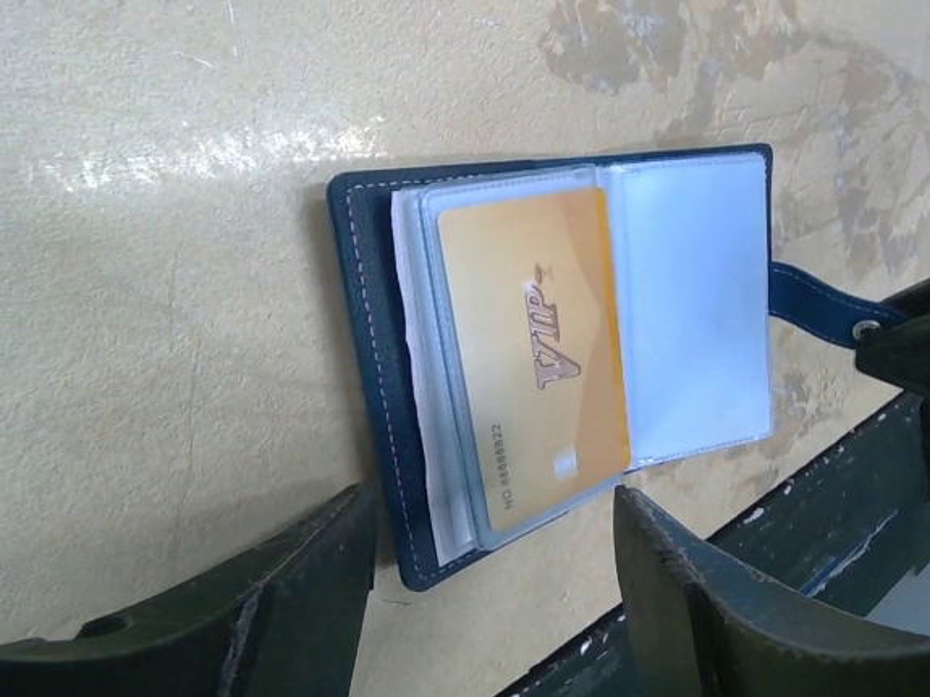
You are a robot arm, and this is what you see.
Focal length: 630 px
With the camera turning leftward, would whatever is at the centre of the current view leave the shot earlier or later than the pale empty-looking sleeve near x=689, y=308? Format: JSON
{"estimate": "later"}
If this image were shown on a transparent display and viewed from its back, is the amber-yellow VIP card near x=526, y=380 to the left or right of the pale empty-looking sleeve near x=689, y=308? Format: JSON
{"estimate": "right"}
